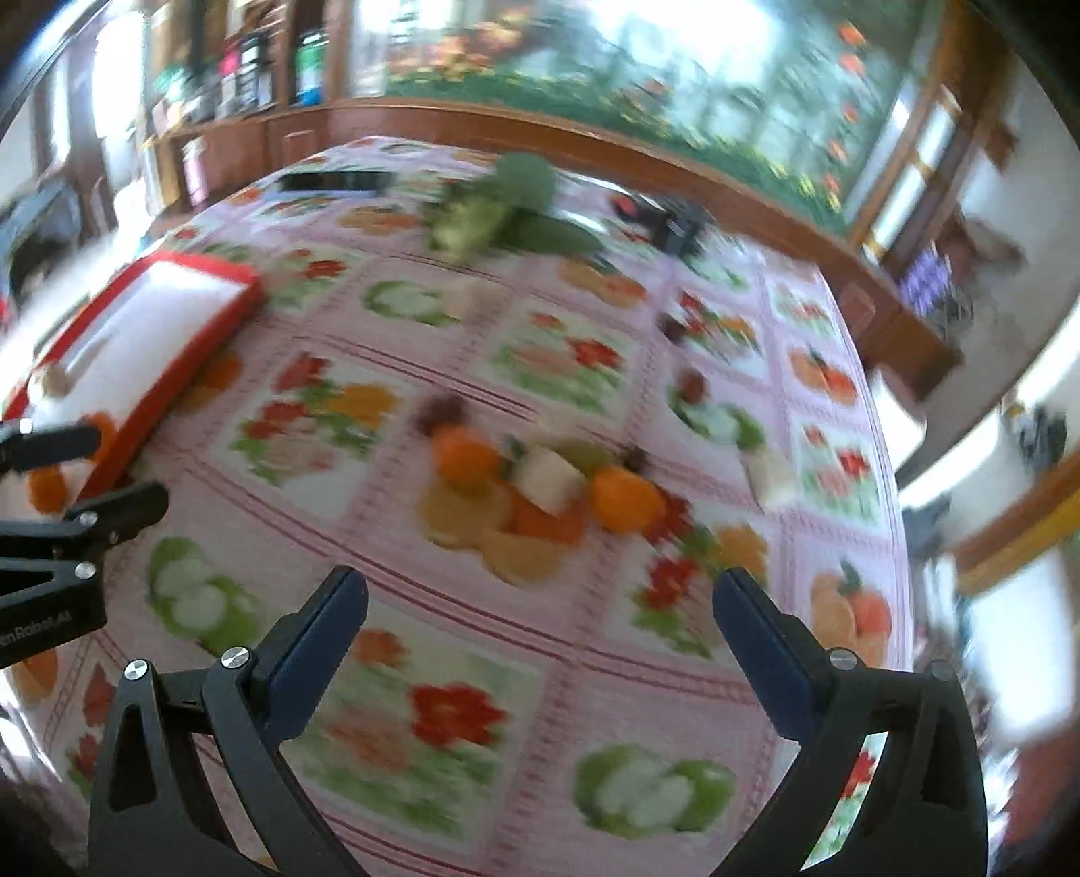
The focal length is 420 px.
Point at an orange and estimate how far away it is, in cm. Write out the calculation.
Location: (628, 504)
Edges: (596, 473), (649, 526)
Apparent size = √((649 - 596)² + (526 - 473)²) = 75 px
Physical size ≈ 3.8 cm
Distance from the camera = focal length × physical size / apparent size = 420 × 3.8 / 75 = 21.3 cm
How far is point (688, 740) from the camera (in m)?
0.16
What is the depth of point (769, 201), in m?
0.94
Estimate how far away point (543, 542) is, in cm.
20.7
